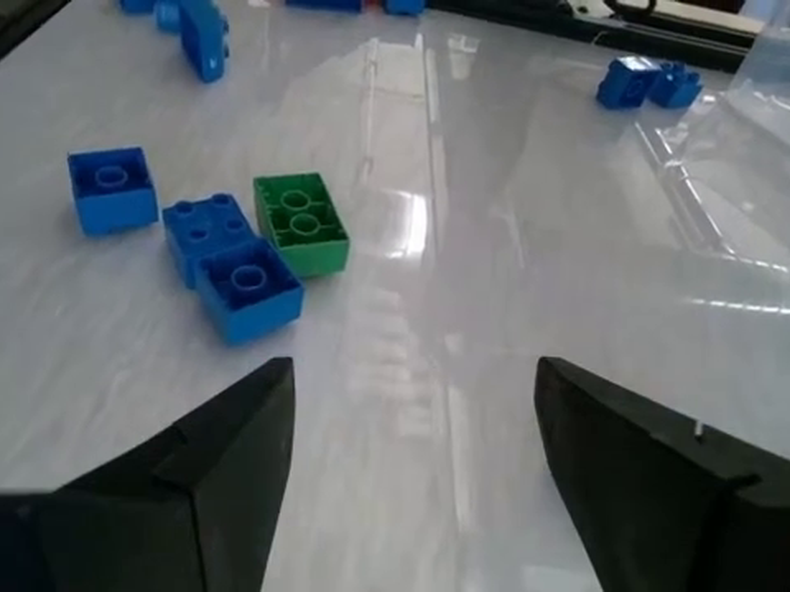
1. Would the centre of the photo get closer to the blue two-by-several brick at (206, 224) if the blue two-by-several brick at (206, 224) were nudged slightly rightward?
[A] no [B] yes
[B]
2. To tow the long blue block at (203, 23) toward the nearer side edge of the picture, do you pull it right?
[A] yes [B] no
[B]
